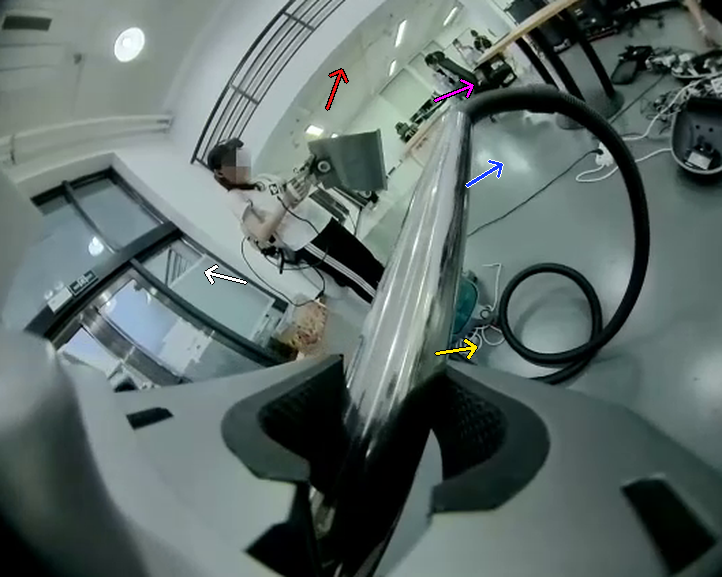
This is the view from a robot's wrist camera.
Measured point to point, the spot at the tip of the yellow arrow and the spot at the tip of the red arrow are 4.64 m apart.
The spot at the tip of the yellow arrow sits 0.84 m from the camera.
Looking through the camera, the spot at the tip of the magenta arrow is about 1.44 m away.
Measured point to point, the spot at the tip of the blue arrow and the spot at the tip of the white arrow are 3.71 m apart.
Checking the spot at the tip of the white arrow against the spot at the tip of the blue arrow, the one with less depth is the spot at the tip of the blue arrow.
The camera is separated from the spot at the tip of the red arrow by 2.54 m.
